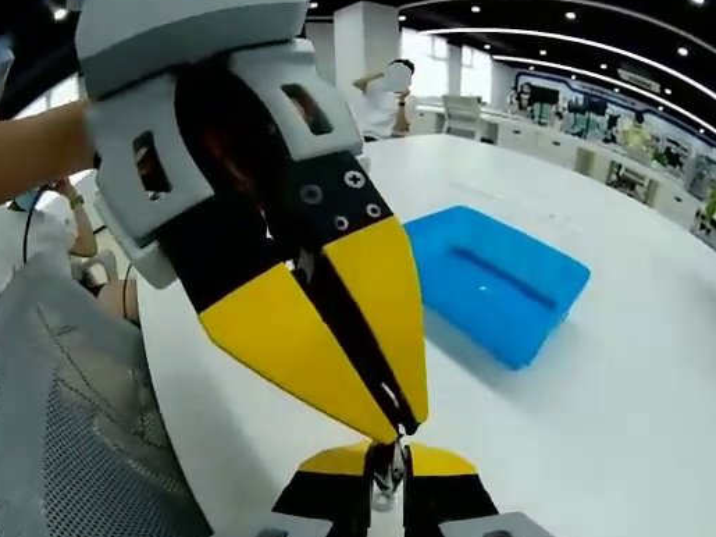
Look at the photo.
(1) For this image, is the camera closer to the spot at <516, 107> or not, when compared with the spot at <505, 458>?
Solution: no
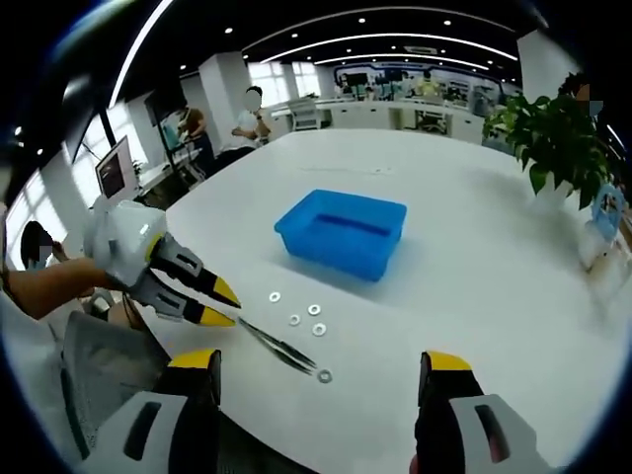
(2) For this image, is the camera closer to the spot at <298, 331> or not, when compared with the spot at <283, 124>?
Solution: yes
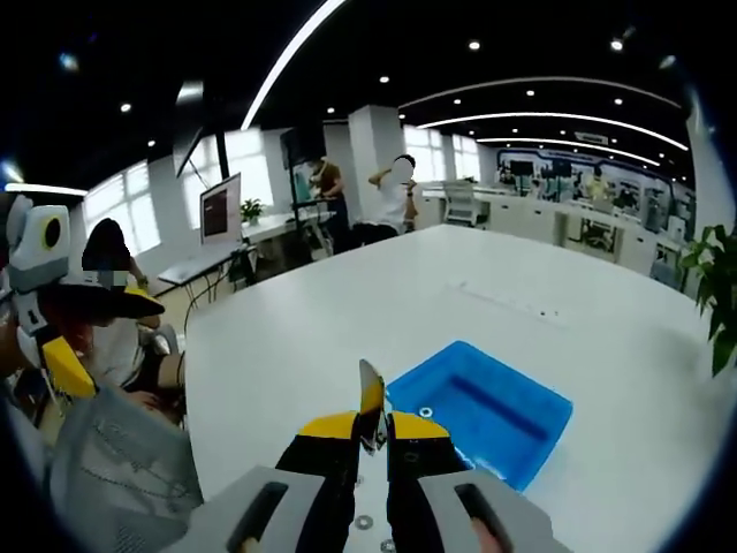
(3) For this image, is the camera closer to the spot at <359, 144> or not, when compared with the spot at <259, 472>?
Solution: no
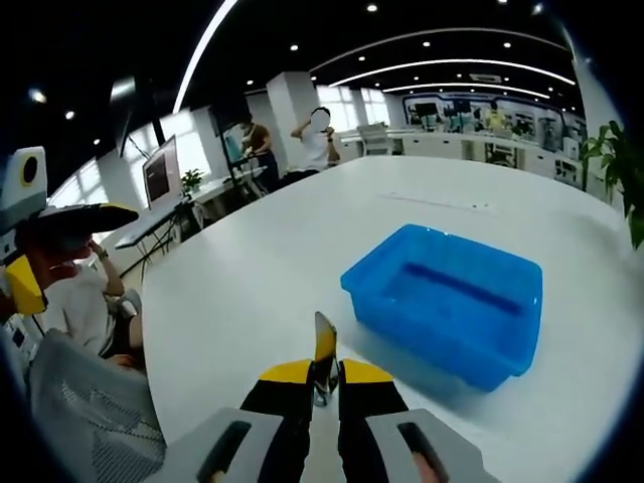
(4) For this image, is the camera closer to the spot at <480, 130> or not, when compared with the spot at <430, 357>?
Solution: no
